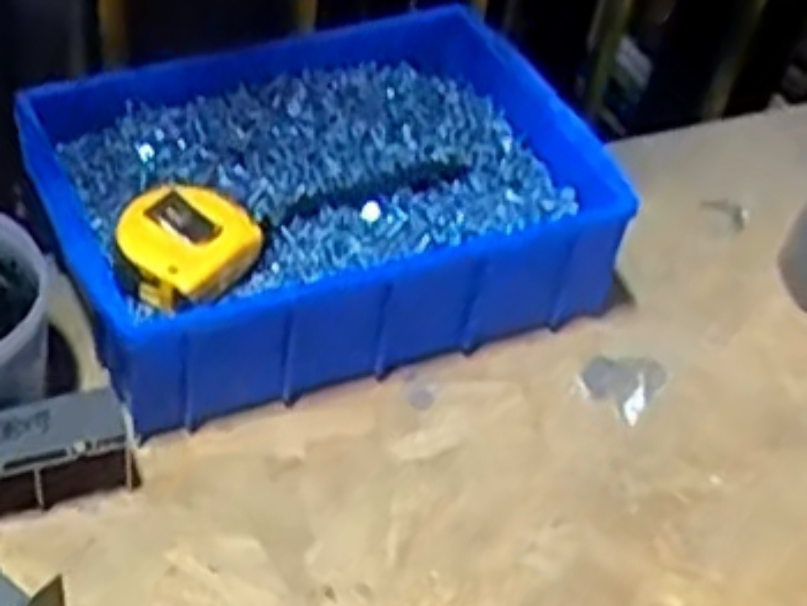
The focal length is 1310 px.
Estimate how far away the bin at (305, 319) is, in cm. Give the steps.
Endpoints: (69, 276), (595, 132)
Actual size ~ 30.6 cm
Apparent size = sqrt((595 - 69)**2 + (276 - 132)**2) = 545 px
Distance from the camera = focal length * actual size / apparent size = 1310 * 30.6 / 545 = 73.6 cm
